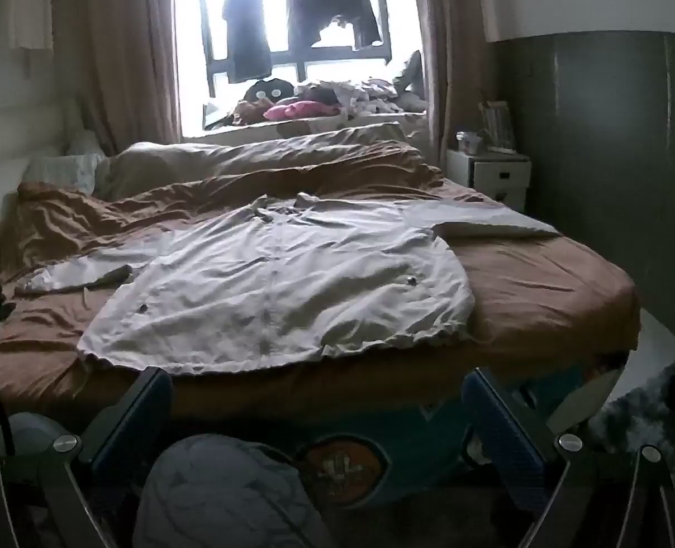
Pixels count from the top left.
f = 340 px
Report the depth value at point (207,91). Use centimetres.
About 238.5 centimetres.

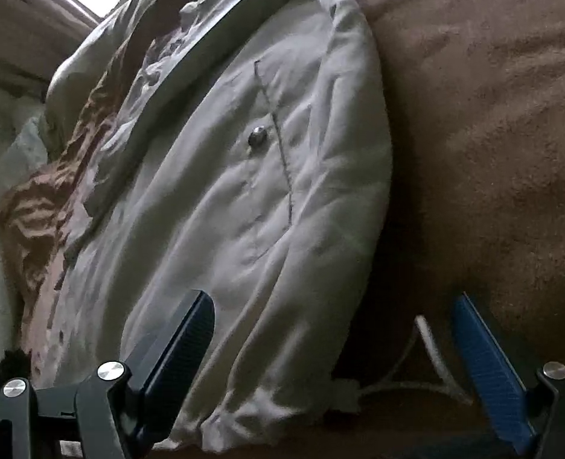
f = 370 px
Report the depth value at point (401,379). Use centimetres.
About 11.0 centimetres.

